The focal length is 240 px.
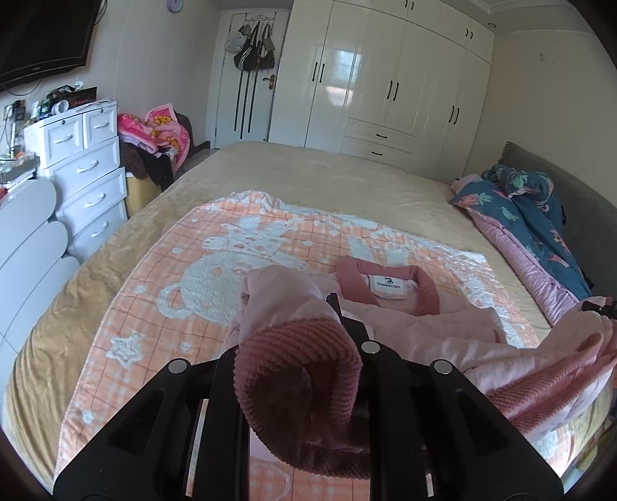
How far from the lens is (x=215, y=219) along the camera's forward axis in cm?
58.6

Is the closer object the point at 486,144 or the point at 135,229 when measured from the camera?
the point at 135,229

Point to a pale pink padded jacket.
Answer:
(420,328)

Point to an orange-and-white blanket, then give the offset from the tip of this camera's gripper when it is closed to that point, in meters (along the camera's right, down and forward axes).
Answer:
(239,247), offset (-0.155, -0.031, 0.390)

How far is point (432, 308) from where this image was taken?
0.426 m

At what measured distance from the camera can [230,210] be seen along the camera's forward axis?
2.055ft

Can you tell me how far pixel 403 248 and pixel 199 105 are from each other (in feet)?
9.804

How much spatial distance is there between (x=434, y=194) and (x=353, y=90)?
4.941ft

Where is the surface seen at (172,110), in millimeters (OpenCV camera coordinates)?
(-1210, -1204, 1599)

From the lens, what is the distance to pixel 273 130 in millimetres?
2320

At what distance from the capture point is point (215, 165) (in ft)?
3.148

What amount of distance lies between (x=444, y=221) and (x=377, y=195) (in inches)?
13.32

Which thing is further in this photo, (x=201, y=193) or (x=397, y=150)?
(x=397, y=150)

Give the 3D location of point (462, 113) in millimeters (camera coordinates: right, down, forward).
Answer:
(1796, -1537, 2020)

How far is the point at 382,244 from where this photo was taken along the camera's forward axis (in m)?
0.645

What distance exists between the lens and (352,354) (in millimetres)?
60

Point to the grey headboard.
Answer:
(571, 185)

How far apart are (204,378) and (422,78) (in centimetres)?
287.1

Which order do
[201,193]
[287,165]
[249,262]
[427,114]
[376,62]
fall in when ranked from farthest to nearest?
[427,114], [376,62], [287,165], [201,193], [249,262]

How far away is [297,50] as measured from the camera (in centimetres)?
180.2

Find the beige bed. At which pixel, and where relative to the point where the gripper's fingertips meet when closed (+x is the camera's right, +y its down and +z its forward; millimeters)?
(328,170), offset (103, -425, 1054)
